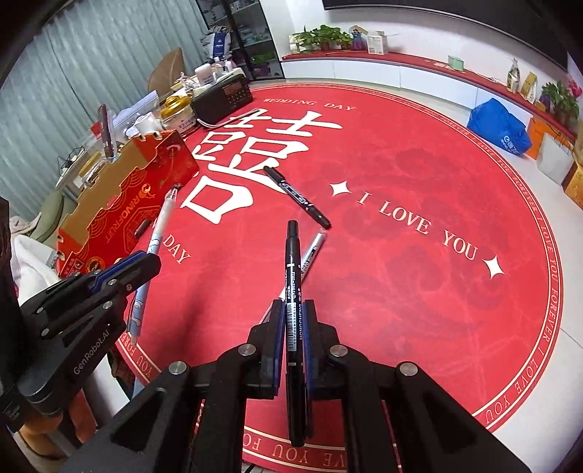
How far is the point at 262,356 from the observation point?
7.5 centimetres

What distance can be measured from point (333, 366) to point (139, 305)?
15.9cm

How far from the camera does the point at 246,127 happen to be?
0.405m

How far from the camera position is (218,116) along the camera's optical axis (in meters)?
0.457

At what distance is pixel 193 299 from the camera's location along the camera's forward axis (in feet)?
0.711

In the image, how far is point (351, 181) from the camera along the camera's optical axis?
9.98 inches

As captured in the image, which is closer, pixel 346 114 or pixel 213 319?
pixel 213 319

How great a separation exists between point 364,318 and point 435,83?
5.322 feet

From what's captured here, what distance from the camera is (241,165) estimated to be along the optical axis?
326mm

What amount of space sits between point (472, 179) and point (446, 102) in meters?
1.428

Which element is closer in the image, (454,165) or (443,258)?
(443,258)

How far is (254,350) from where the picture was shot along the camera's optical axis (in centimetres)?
7.4

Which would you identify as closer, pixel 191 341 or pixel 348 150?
pixel 191 341

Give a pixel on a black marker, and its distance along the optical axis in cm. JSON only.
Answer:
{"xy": [293, 291], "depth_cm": 12.1}

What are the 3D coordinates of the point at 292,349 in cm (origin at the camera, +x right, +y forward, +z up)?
(-0.1, 10.3, -4.9)

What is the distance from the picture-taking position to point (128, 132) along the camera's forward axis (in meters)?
0.504

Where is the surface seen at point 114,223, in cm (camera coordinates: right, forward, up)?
(-26.1, 24.9, 3.8)

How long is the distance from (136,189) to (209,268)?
7.10 inches
